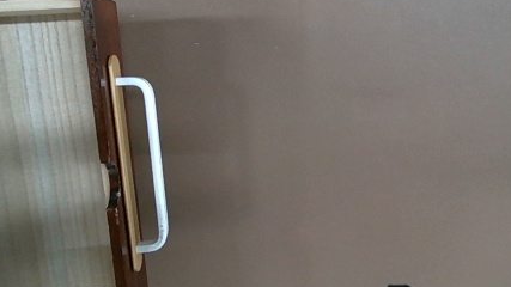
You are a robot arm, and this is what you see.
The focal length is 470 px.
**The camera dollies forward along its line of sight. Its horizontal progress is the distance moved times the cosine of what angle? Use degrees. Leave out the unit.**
77

